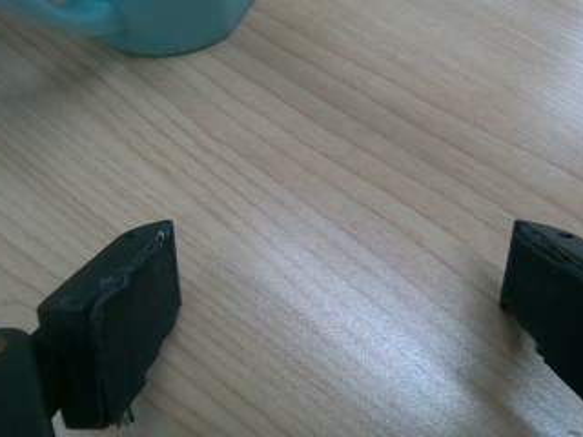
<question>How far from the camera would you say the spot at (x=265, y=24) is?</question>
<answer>The depth is 15.4 cm.</answer>
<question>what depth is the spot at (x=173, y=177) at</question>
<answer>The camera is 12.2 cm from the spot at (x=173, y=177).</answer>
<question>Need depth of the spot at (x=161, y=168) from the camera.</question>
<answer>About 12.3 cm from the camera.</answer>
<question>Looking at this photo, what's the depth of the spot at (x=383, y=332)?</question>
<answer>About 9.7 cm.</answer>
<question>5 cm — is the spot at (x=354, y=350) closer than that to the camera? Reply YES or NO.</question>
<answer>NO</answer>
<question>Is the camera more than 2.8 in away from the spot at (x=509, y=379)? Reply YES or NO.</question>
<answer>YES</answer>
